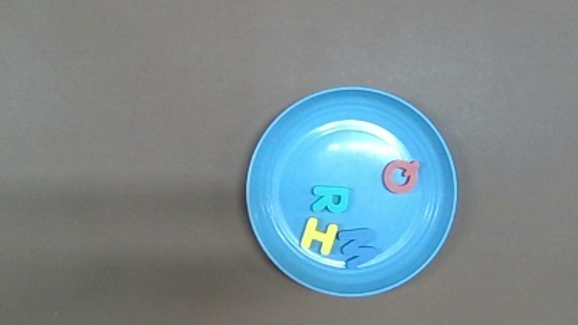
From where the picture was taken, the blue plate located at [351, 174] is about 51.0cm away.
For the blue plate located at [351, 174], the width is 19.6cm.
